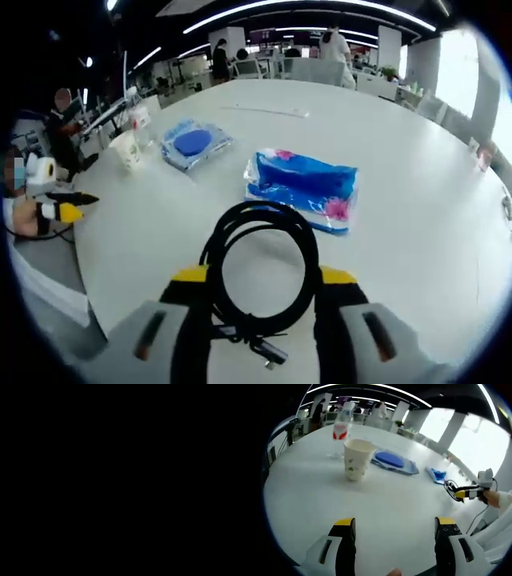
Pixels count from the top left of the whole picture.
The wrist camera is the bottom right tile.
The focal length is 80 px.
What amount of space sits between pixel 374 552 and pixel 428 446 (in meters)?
3.208

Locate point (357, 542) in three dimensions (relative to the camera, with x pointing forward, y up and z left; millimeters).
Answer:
(99, -92, 54)

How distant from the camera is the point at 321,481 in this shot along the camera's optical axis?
0.144m

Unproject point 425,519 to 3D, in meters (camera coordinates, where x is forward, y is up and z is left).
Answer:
(0.180, -0.088, -0.079)

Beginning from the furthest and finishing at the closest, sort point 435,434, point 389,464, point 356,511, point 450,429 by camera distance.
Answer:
point 435,434 > point 450,429 > point 389,464 > point 356,511

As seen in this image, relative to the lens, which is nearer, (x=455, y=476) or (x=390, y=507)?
(x=390, y=507)

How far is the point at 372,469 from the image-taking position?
24.6 cm

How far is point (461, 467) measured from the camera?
177.1 centimetres

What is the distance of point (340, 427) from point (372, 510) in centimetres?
22.1

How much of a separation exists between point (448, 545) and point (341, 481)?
0.216 metres

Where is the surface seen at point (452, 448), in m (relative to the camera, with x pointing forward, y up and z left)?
(2.048, 1.083, -1.917)

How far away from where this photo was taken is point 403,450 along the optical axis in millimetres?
494

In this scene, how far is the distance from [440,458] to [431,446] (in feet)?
7.029

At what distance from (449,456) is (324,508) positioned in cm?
144.2

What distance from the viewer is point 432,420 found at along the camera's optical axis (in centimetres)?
282.6

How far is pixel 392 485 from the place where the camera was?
0.738ft

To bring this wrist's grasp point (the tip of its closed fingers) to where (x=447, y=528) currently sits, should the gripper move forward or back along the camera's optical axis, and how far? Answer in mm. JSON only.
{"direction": "back", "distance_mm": 56}

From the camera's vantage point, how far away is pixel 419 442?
2660 mm

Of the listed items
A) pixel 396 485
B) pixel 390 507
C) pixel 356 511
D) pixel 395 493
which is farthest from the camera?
pixel 396 485

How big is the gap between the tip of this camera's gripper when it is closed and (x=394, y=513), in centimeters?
4.3

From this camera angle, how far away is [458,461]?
1.859 m

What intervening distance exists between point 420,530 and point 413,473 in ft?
0.635

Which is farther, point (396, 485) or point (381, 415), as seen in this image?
point (381, 415)

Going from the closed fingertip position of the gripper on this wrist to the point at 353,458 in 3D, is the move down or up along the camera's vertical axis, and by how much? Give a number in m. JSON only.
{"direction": "up", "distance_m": 0.095}

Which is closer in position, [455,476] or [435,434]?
[455,476]

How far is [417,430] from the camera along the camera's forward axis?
3.768 m

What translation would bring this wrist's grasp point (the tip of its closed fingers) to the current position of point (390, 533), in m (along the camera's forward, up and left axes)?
(0.007, -0.039, 0.001)
